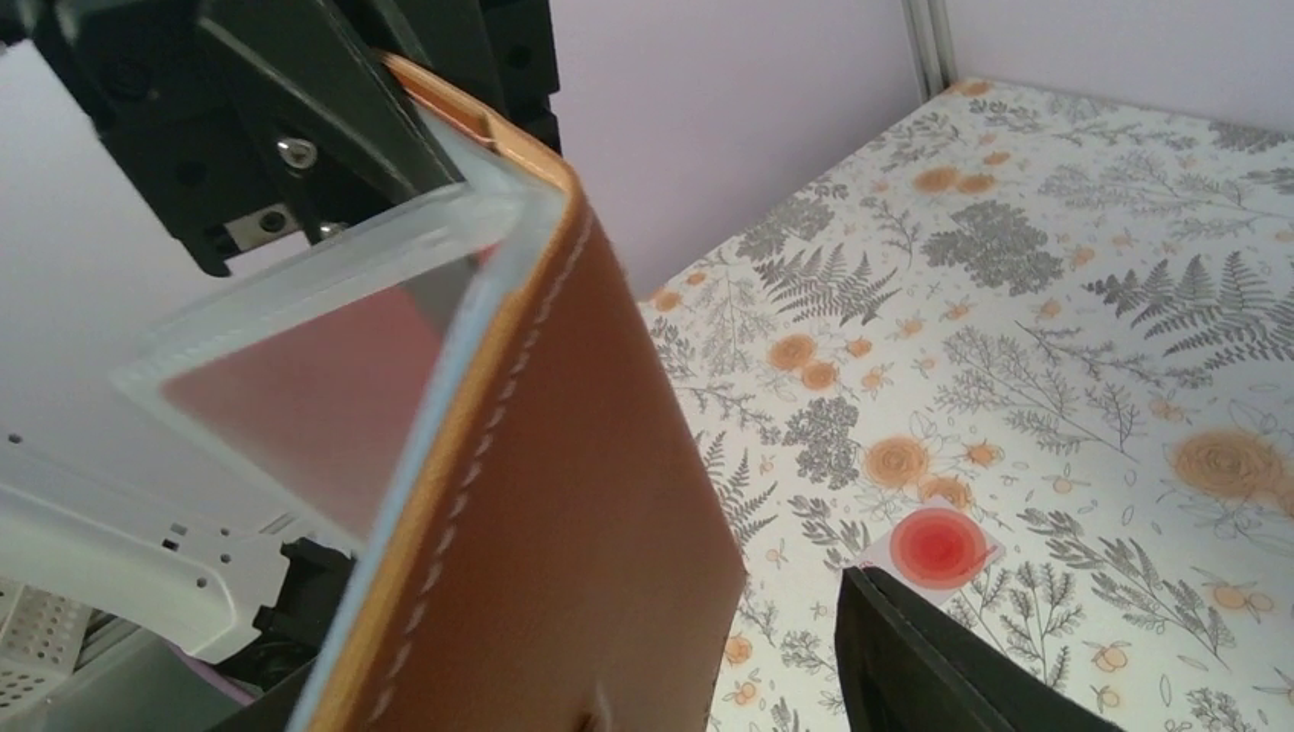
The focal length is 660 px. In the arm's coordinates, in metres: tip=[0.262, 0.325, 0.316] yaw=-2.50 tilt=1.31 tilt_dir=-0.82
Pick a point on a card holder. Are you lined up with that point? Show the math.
Card holder: at (536, 610)
Where the gripper would land if it went straight down: (662, 604)
Offset right in the image ≈ -0.003 m
Offset up in the image ≈ -0.014 m
Image right, in the arm's axes = (cos(yaw), sin(yaw)) = (cos(-2.50), sin(-2.50)) = (-0.801, -0.598)
Image up, in the arm's axes = (-sin(yaw), cos(yaw)) = (0.598, -0.801)
Move = offset right * image right + offset up * image up = -0.003 * (-0.801, -0.598) + (-0.014) * (0.598, -0.801) = (-0.006, 0.013) m
New position = tip + move = (0.262, 0.325) + (-0.006, 0.013) = (0.256, 0.338) m
Distance to move = sqrt((-0.006)^2 + 0.013^2) = 0.014 m
Lined up (within 0.02 m)? 0.014 < 0.02, so yes
